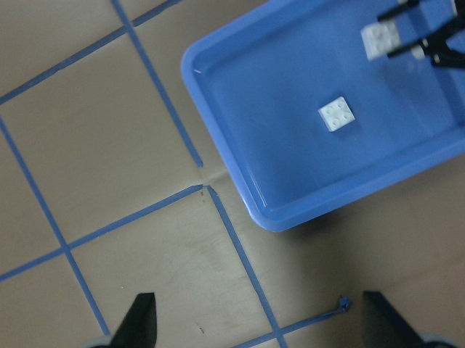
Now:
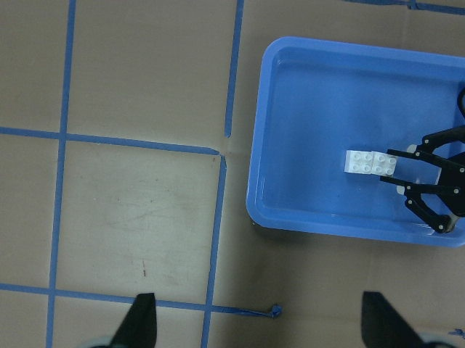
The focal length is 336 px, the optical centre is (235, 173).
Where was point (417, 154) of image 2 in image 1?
moved
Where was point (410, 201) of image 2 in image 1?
moved
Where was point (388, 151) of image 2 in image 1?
moved
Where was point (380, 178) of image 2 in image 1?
moved
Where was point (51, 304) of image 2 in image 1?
out of view
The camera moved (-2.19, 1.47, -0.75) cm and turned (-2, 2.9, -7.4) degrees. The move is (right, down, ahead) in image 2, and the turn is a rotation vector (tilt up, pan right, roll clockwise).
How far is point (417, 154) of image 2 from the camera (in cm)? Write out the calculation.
Same point in image 1: it moved, so can't triangulate
Estimated depth ≈ 43.5 cm
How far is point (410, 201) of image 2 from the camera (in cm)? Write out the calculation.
Same point in image 1: it moved, so can't triangulate
Estimated depth ≈ 43.8 cm
